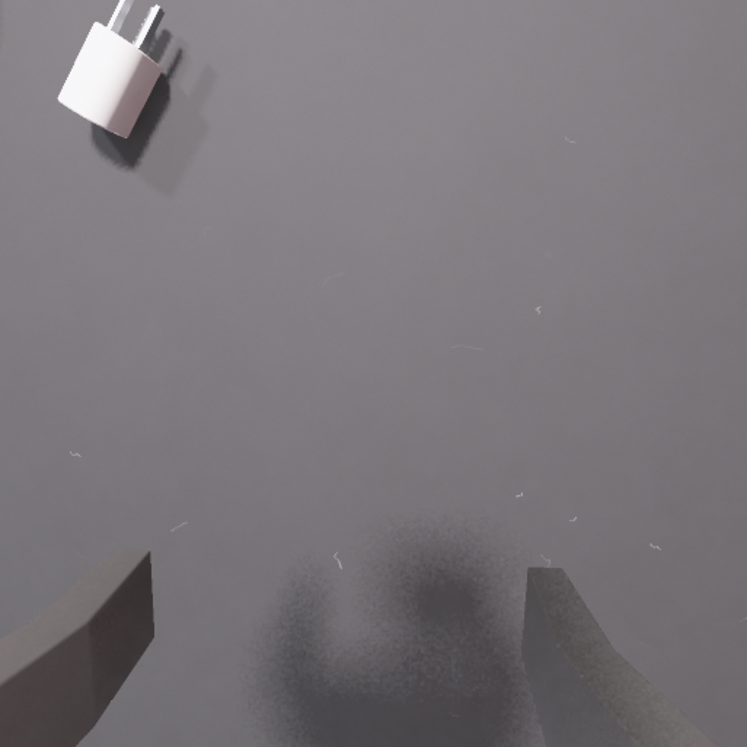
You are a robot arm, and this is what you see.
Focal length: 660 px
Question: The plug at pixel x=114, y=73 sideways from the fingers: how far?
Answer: 10.1 centimeters left.

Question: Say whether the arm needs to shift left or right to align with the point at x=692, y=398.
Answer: Easy: right.

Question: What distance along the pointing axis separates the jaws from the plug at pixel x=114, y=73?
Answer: Roughly 15.4 centimeters ahead of the tips.

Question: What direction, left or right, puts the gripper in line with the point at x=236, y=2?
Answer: Left, that's it.

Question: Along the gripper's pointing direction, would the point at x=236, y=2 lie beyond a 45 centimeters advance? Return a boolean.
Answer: false

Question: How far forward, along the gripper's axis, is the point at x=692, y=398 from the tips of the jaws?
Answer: 19.1 centimeters from the fingertips.

